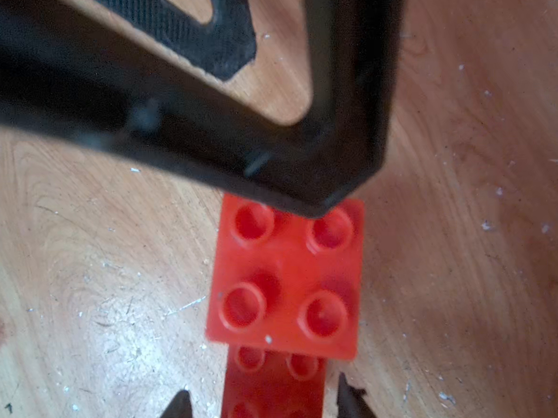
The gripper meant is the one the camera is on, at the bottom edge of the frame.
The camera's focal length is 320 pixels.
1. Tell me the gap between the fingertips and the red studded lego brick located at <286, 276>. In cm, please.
I'd put it at 4.4 centimeters.
